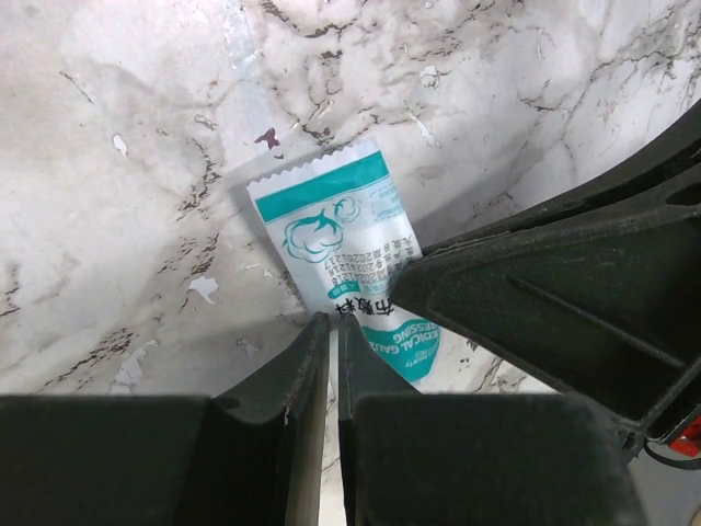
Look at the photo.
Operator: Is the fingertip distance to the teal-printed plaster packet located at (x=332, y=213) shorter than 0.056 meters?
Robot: yep
